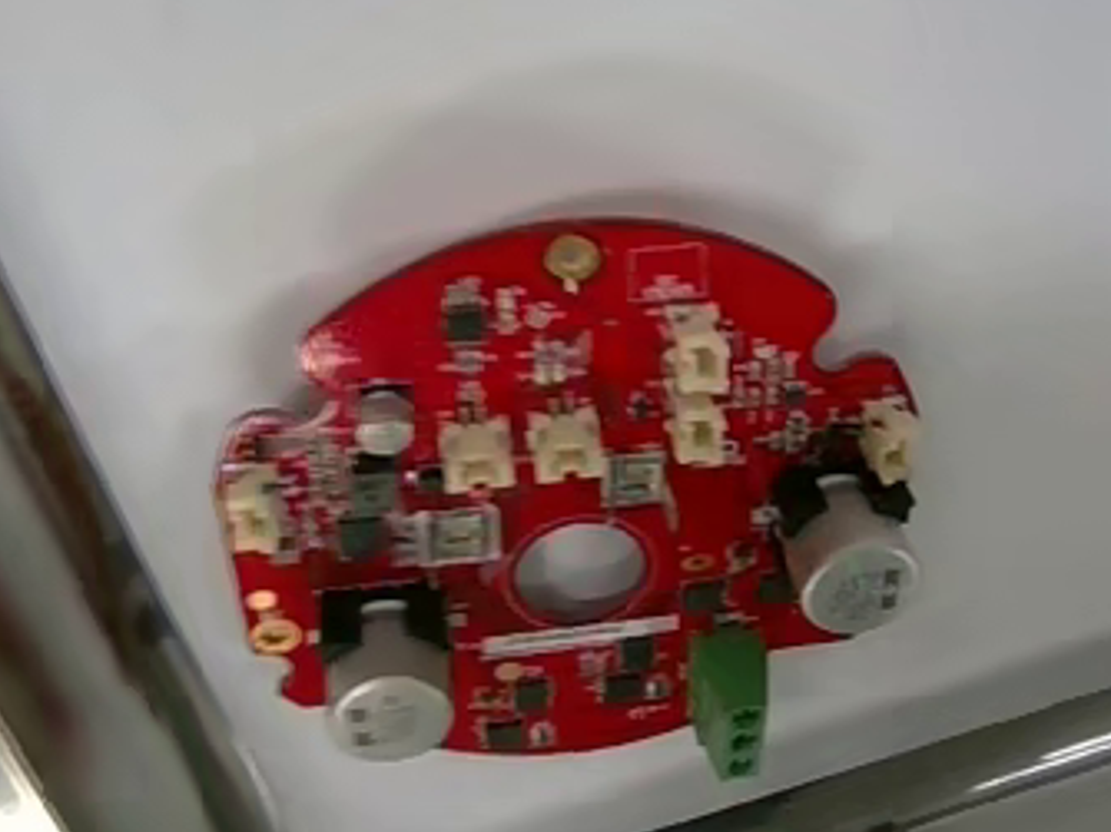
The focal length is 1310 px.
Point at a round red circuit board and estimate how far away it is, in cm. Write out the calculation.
Location: (572, 528)
Endpoints: (232, 563), (913, 405)
Size in pixels = sqrt((913 - 232)^2 + (563 - 405)^2) = 699 px
True size ≈ 9.1 cm
Distance from the camera = focal length * true size / size in pixels = 1310 * 9.1 / 699 = 17.1 cm
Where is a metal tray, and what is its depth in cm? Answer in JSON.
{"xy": [930, 800], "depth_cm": 20.8}
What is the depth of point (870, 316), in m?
0.179
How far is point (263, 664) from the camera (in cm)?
18.5
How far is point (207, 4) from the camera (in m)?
0.149
